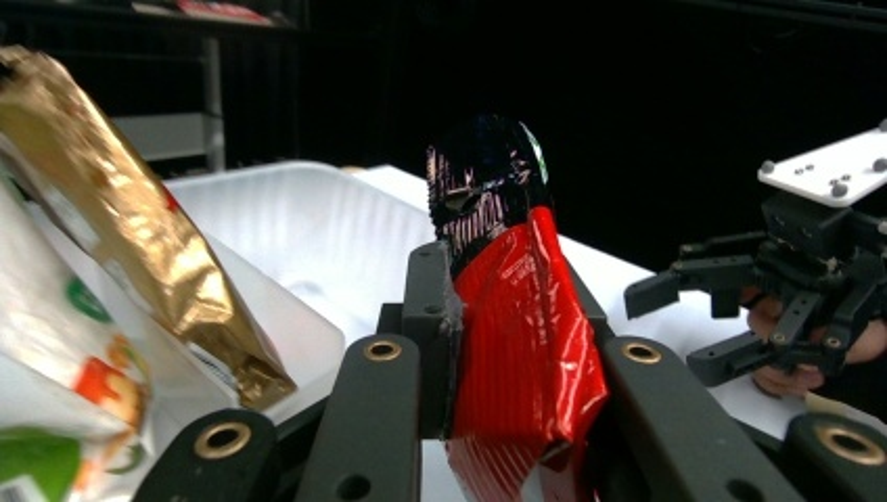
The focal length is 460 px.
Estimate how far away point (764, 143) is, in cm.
102.4
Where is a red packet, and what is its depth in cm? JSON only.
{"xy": [524, 354], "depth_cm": 7.5}
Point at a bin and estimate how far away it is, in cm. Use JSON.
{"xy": [304, 229], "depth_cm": 32.4}
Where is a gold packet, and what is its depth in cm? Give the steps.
Location: (134, 229)
Opposite edges: (98, 260), (173, 198)
Size in pixels = √((173 − 98)² + (260 − 198)²) = 97 px
True size ≈ 3.5 cm
Distance from the camera = focal length × true size / size in pixels = 460 × 3.5 / 97 = 16.6 cm
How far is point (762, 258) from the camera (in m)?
0.292
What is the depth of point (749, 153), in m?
1.045
